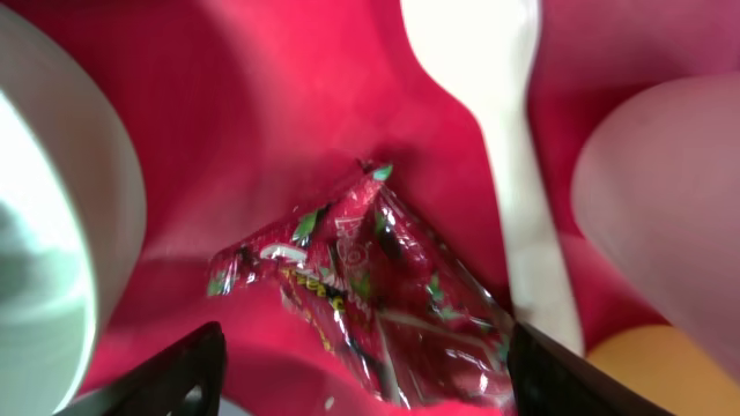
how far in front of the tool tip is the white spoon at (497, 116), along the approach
About 3.5 cm.
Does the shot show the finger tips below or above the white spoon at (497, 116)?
Below.
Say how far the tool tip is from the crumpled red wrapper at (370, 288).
About 1.9 cm.
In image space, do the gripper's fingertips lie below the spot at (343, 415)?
No.
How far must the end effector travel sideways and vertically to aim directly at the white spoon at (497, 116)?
Right by 3.7 cm; up by 4.9 cm.
